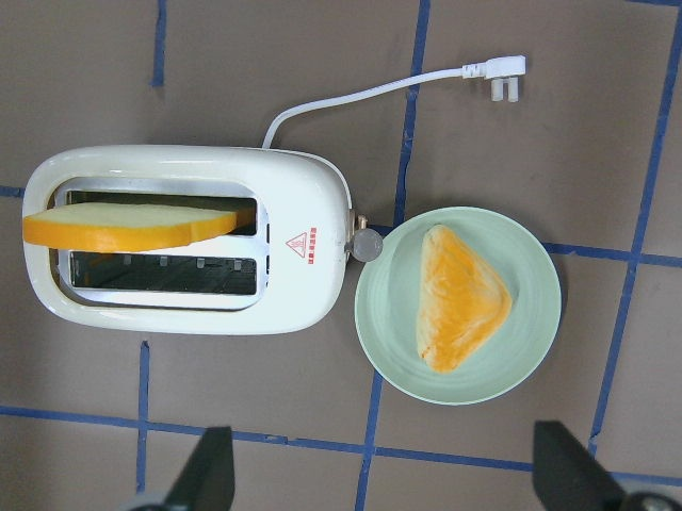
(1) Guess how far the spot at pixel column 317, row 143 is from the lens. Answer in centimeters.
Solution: 47.5cm
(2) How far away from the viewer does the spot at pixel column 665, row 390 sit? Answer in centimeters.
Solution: 51.3cm
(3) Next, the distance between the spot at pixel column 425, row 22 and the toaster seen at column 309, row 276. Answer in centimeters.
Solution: 27.6cm
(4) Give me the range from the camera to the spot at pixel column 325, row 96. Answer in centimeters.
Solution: 46.8cm
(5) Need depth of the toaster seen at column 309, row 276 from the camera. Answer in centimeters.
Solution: 33.7cm
